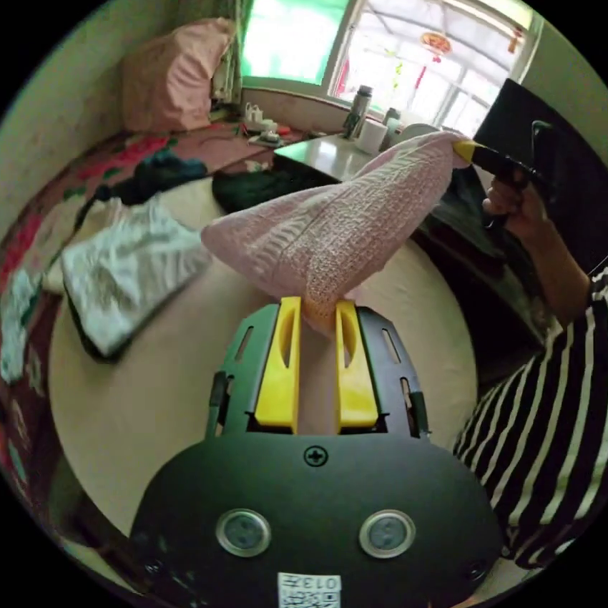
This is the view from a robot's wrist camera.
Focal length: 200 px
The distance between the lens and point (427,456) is 1.6 inches.
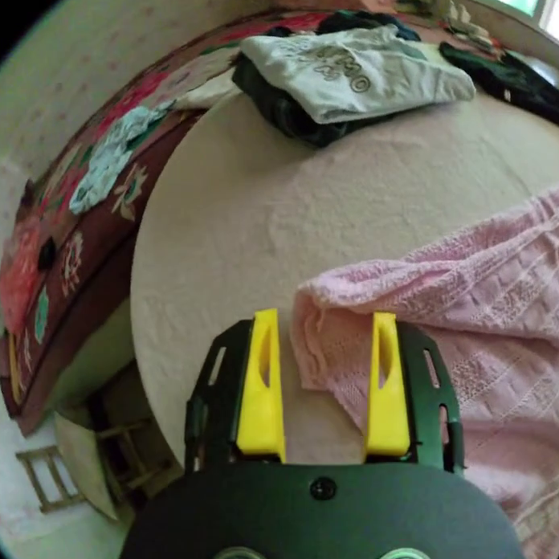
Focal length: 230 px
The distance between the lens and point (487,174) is 7.3 inches.
